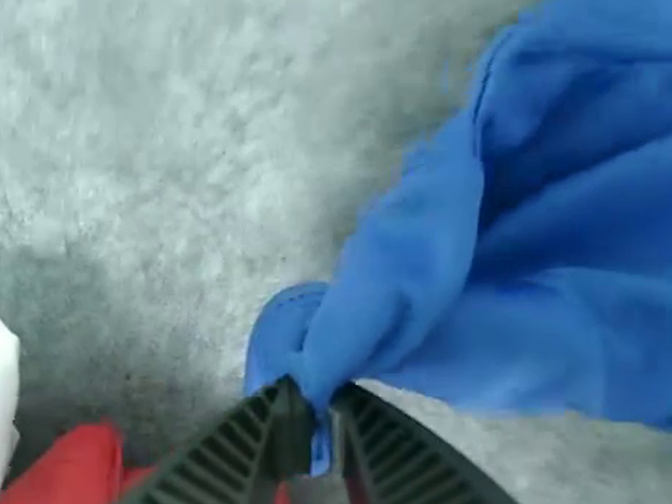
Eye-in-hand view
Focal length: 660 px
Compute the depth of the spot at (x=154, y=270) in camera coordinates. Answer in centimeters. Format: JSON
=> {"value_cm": 17.4}
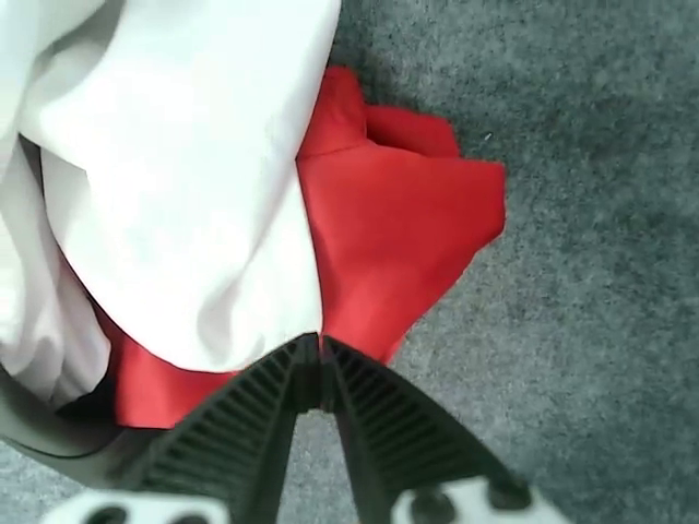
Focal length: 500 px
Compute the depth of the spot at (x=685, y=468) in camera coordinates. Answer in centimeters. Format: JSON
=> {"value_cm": 23.5}
